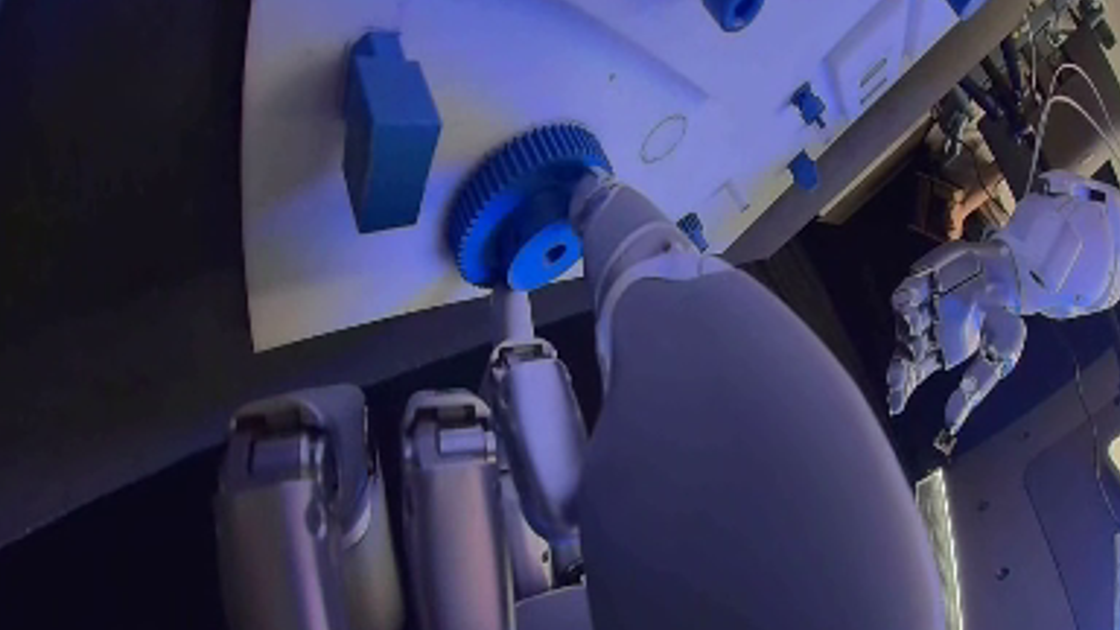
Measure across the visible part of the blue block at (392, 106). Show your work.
Real size ≈ 3.1 cm
Opposite edges: (392, 33), (392, 226)
Size in pixels = 226 − 33 = 193 px
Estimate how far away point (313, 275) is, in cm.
10.0
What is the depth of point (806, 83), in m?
0.188
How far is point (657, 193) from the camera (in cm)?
20.3
